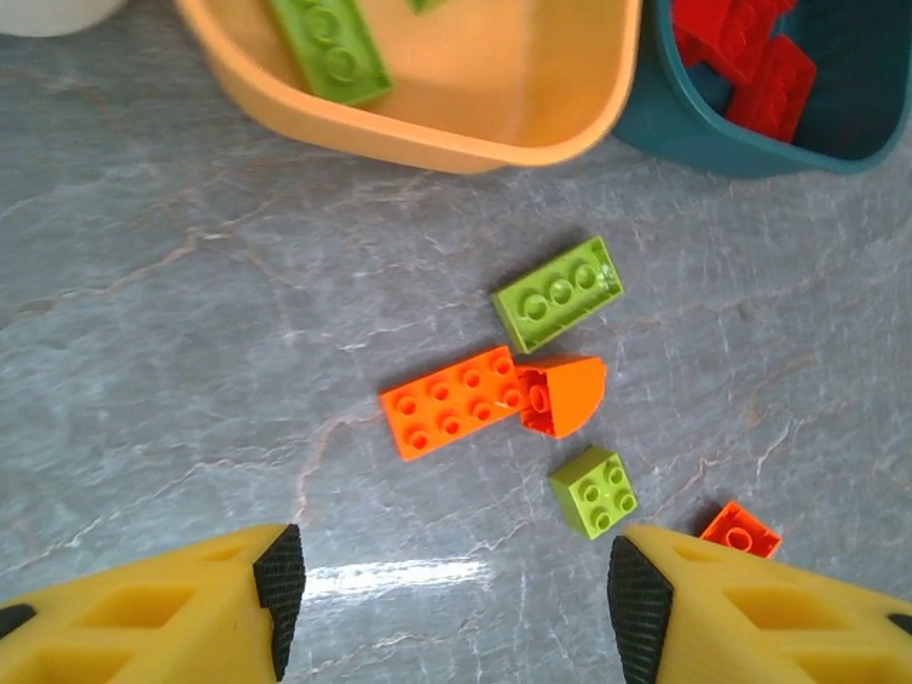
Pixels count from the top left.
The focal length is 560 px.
The estimated length of the orange lego at pixel 435,409 is 2.4 in.
Measured across, the orange lego at pixel 435,409 comes to 1.2 in.
The width of the glossy studded lime brick at pixel 565,291 is 1.3 in.
In this photo, of the orange lego at pixel 435,409 and the dark teal tub at pixel 857,42, the more distant one is the dark teal tub.
